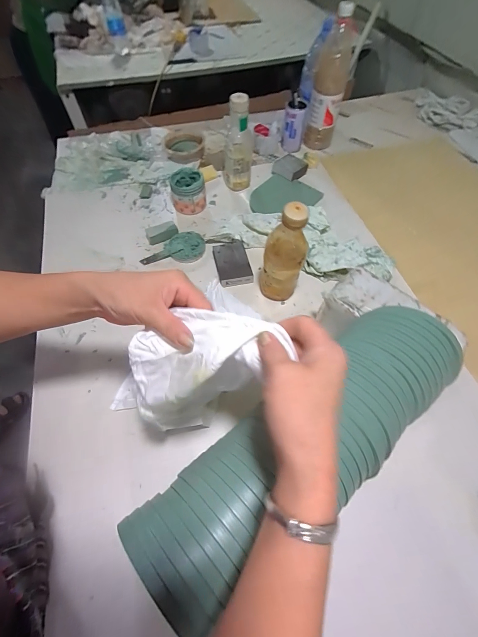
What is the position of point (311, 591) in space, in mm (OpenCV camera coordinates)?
(40, 151, 157)

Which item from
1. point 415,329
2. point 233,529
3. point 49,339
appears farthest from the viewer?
point 49,339

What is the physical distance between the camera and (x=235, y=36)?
131.0 cm

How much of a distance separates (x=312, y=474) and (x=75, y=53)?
1.798 metres

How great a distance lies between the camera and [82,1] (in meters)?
1.226

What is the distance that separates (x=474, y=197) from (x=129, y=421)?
3.014 ft

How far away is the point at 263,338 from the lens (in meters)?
0.247

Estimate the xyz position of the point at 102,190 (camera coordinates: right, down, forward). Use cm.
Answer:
(-36.8, -34.4, 76.6)

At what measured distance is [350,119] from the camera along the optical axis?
1.013 metres

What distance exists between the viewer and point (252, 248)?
0.663m

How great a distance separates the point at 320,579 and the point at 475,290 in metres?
0.642

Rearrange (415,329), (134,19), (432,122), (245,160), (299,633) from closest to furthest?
1. (299,633)
2. (415,329)
3. (245,160)
4. (432,122)
5. (134,19)

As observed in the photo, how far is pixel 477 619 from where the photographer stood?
13.89 inches

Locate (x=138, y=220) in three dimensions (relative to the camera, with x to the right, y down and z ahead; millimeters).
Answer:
(-251, -245, 712)

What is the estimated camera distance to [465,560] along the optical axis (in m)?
0.387

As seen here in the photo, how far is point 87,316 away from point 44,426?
0.937ft

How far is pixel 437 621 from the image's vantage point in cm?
35.6

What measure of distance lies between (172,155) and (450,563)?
1.059 m

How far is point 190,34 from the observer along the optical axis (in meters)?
1.216

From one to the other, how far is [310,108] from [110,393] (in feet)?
2.953

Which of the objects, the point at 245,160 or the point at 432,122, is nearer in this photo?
the point at 245,160

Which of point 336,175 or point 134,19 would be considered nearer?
point 336,175

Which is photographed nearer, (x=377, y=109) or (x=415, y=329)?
(x=415, y=329)
